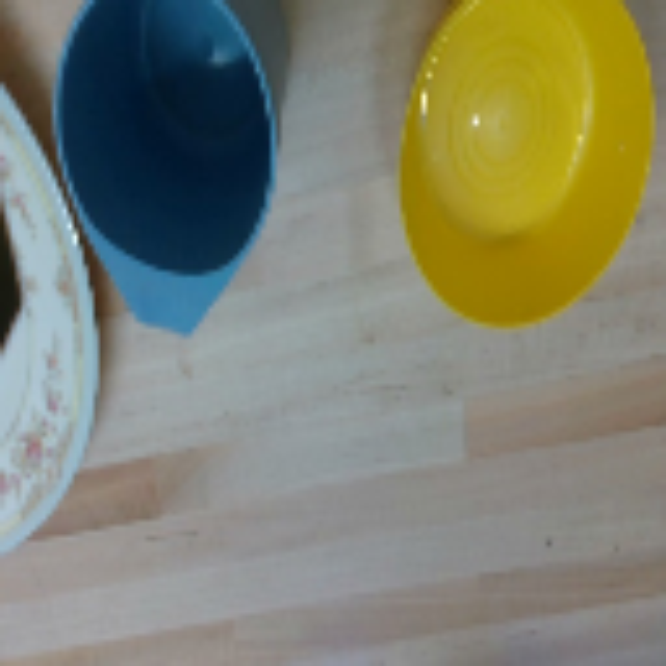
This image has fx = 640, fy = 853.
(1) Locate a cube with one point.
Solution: Not in this picture
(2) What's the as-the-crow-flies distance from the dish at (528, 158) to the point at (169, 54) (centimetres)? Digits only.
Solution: 19.1
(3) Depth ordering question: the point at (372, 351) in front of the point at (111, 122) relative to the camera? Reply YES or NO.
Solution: NO
